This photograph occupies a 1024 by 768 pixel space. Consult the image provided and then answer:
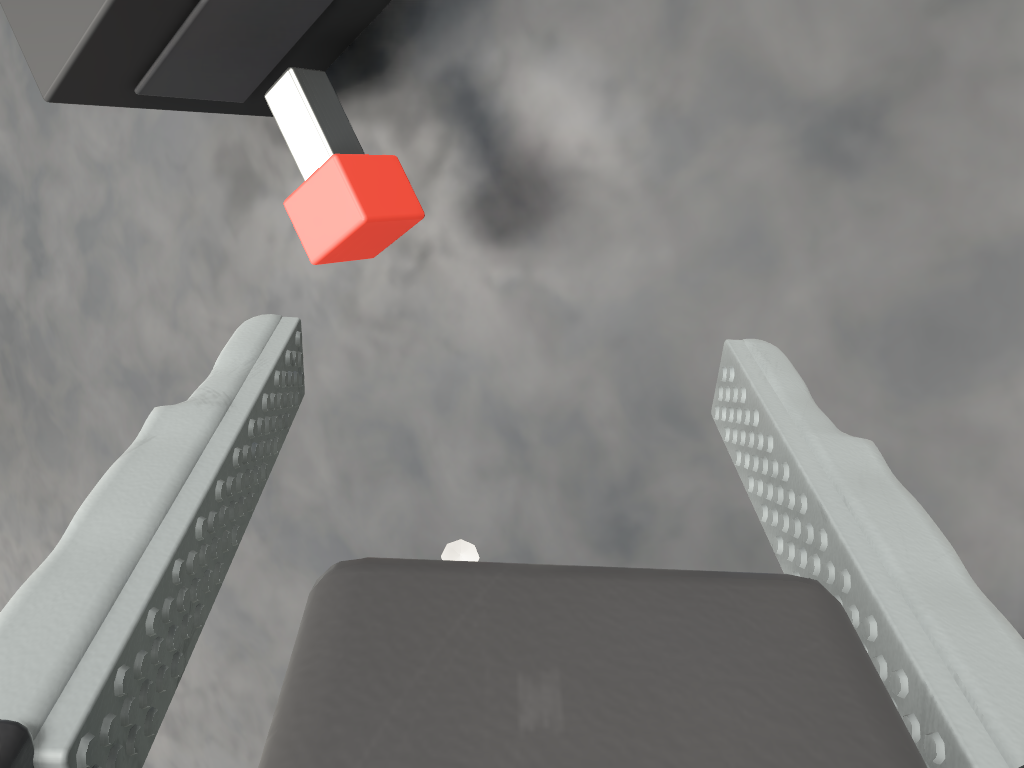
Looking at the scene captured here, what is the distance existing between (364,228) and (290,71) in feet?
0.232

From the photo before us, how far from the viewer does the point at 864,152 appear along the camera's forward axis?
0.929ft

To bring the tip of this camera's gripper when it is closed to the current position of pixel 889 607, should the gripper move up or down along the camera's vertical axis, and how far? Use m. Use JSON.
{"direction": "down", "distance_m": 0.029}

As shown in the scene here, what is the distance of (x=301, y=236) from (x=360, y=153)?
4.1 centimetres

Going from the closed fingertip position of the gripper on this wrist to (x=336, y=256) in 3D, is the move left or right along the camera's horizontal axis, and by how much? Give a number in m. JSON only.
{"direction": "left", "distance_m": 0.069}

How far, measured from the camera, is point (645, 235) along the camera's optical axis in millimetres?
333

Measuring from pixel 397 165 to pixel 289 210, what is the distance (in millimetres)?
46

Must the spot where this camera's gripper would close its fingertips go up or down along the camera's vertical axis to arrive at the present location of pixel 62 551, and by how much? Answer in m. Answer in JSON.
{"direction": "down", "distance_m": 0.023}

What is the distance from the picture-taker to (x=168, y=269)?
1.671 feet

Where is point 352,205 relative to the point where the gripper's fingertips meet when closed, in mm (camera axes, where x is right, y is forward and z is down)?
(-59, 149, -63)

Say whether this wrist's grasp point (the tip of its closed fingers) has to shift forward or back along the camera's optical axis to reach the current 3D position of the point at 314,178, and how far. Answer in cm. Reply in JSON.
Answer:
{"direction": "forward", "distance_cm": 15.7}

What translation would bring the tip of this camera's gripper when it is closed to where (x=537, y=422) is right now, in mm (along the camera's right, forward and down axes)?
(11, 211, 21)

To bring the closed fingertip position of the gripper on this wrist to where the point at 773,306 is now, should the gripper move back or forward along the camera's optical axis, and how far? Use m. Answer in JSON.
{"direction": "forward", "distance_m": 0.142}

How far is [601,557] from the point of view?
37.5 centimetres

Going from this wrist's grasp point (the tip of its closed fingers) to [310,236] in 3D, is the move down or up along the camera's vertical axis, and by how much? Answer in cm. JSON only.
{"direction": "up", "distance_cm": 5.4}

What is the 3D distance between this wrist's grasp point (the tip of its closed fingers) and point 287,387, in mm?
43

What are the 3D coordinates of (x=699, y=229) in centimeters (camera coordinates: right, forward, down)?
(7.0, 32.0, -5.8)

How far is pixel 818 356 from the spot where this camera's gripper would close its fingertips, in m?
0.175

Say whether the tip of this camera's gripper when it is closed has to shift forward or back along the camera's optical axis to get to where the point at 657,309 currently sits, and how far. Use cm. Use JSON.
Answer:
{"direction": "forward", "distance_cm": 16.8}

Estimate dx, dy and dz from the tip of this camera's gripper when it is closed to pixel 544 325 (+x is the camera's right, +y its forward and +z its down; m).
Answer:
(0.014, 0.199, -0.022)
